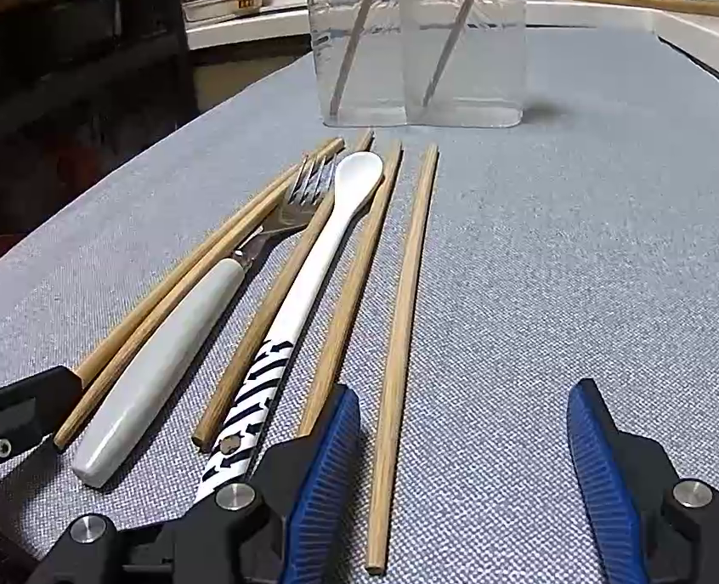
Which is closer: the white spoon, the spot at pixel (710, 20)? (Use "skip" if it's out of view.)
white spoon
